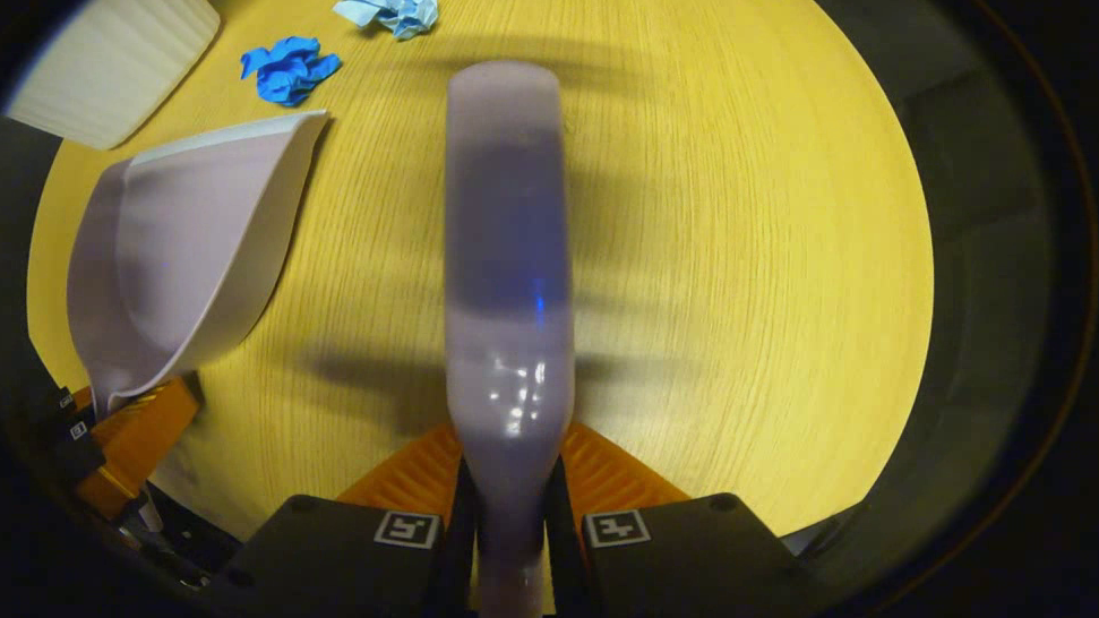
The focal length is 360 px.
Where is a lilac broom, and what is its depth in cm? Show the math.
Pixel: (506, 247)
Endpoints: (446, 367), (572, 363)
Size in pixels = sqrt((572 - 446)**2 + (367 - 363)**2) = 126 px
True size ~ 3.5 cm
Distance from the camera = focal length * true size / size in pixels = 360 * 3.5 / 126 = 10.0 cm
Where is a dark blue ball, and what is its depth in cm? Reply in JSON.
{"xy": [288, 69], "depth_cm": 12.9}
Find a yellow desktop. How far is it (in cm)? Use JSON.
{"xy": [738, 203], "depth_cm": 13.9}
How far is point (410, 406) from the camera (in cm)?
13.7
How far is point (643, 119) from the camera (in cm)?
14.5
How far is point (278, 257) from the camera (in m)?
0.134
